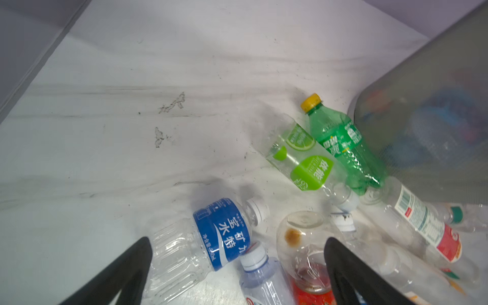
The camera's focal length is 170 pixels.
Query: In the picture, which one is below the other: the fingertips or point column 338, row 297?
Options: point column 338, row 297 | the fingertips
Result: point column 338, row 297
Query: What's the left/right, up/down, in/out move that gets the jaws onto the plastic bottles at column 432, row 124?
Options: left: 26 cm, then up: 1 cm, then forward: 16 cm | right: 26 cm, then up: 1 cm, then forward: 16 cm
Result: right: 26 cm, then up: 1 cm, then forward: 16 cm
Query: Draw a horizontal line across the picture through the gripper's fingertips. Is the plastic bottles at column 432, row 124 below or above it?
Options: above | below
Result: above
